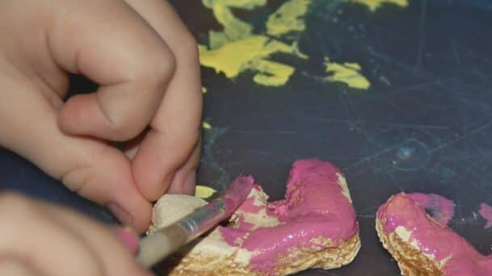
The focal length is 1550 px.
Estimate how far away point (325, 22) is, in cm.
33.3
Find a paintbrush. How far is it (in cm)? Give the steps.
Position in the image: (193, 224)
Edges: (138, 261), (252, 183)
Apparent size = sqrt((252 - 138)^2 + (261 - 183)^2) = 138 px
Actual size ≈ 2.4 cm
Depth = focal length * actual size / apparent size = 1550 * 2.4 / 138 = 27.0 cm
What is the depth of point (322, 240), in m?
0.28
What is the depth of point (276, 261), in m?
0.28
